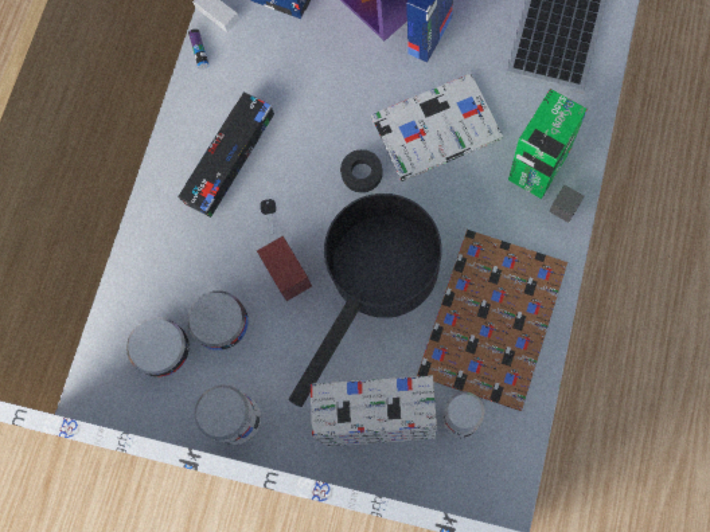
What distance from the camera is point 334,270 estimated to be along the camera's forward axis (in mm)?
1458

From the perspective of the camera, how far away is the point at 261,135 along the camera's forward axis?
1523 mm

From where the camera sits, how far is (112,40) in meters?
1.619

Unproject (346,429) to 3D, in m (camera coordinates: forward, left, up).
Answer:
(1.199, 0.010, -0.205)

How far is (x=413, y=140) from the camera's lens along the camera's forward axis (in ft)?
4.904

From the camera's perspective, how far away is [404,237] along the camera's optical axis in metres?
1.464

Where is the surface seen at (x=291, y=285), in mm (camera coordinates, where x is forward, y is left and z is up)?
(1399, 92, -28)

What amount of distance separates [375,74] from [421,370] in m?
0.488

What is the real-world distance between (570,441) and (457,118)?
0.885 m

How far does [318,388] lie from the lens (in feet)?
3.983

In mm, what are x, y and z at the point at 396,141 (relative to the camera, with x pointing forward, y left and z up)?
(1496, -65, 197)

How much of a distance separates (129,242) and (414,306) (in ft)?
1.484

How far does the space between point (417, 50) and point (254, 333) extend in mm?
517

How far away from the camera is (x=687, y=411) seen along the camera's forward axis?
2.049 m

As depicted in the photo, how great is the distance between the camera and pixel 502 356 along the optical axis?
1.402m

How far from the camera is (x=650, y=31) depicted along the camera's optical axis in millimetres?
2279
